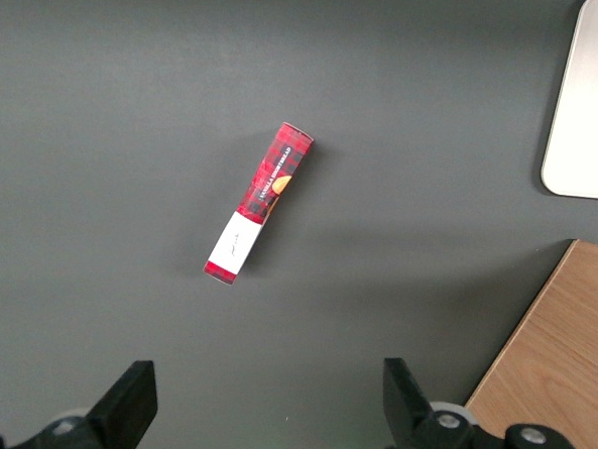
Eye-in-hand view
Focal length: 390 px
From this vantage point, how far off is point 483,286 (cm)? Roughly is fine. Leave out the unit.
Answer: 59
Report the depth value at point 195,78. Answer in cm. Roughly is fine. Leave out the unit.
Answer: 51
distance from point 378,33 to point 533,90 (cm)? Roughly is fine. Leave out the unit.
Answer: 22
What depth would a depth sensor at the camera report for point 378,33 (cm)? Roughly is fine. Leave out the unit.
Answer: 51
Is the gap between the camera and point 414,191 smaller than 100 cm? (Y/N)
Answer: Y
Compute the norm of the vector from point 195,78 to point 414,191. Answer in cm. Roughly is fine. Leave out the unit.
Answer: 34
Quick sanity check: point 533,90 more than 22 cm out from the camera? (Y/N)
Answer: Y
